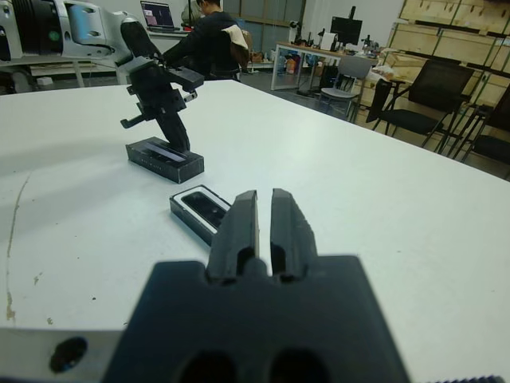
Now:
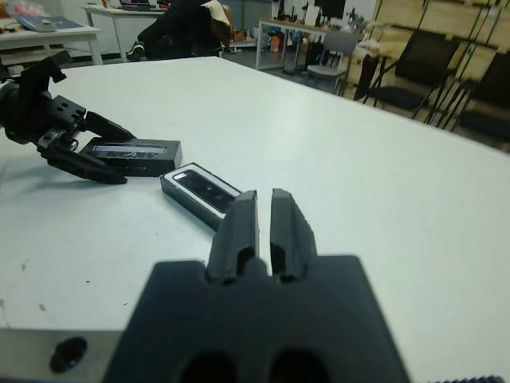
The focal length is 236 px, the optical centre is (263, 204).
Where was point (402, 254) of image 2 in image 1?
[402, 287]
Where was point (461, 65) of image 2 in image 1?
[476, 92]
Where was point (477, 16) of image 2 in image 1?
[492, 45]
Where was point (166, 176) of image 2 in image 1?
[175, 197]
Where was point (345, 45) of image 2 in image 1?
[359, 70]
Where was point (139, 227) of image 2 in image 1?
[146, 246]
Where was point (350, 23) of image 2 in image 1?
[364, 49]
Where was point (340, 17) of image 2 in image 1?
[355, 43]
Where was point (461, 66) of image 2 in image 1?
[476, 93]
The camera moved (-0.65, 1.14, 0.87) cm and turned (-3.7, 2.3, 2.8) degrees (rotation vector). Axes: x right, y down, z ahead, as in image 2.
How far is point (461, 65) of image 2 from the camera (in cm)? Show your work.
Match in image 1: (476, 92)
Lens distortion: too large to triangulate
Estimated depth ~ 235.3 cm
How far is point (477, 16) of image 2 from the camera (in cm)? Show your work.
Match in image 1: (492, 45)
Lens distortion: too large to triangulate
Estimated depth ~ 223.2 cm
